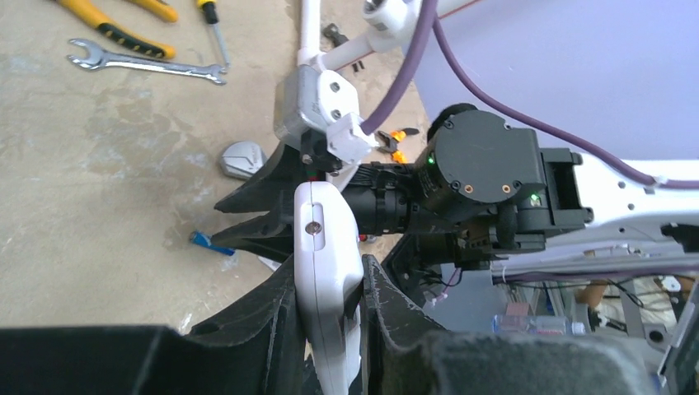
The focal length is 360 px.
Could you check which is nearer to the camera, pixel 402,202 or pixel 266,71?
pixel 402,202

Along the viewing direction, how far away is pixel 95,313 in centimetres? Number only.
25.1

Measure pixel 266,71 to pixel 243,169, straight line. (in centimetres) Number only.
14.3

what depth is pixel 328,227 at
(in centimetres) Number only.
11.1

